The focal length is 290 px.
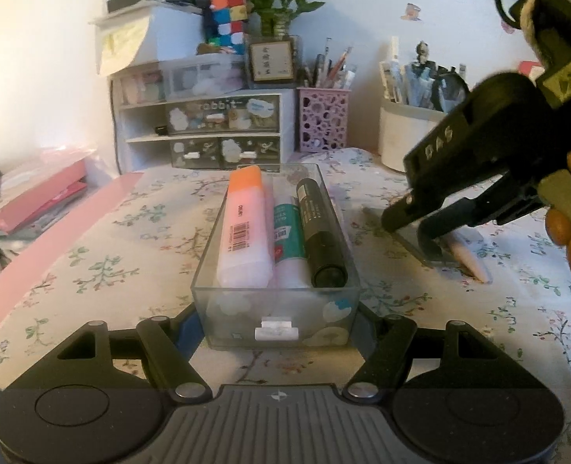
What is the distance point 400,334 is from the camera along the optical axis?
0.084m

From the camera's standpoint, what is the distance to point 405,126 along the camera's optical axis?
31.3 centimetres

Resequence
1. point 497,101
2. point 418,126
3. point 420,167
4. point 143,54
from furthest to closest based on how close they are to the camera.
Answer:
point 418,126, point 143,54, point 420,167, point 497,101

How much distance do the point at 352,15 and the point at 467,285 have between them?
0.408 m

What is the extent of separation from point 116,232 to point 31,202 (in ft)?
1.043

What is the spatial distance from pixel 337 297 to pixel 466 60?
18.62 inches

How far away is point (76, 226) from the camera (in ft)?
0.806

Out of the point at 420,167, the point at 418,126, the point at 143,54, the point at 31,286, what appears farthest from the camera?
the point at 418,126

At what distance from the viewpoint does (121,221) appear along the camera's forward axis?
0.250 meters

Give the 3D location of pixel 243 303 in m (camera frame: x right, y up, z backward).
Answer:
(-0.017, -0.029, -0.116)

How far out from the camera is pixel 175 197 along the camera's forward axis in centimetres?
28.6

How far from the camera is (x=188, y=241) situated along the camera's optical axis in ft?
0.720

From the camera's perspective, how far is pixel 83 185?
0.483 meters

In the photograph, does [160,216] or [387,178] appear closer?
[160,216]

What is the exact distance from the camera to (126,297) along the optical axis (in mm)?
167

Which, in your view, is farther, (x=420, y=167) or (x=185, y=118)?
(x=185, y=118)

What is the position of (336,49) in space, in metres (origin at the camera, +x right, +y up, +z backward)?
(0.080, 0.277, -0.378)

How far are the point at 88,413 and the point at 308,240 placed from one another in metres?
0.121

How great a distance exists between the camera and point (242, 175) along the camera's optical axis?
0.642ft

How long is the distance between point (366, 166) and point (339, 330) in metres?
0.282

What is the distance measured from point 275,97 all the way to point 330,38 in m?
0.161

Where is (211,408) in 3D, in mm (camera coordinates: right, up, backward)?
(-16, -37, -52)
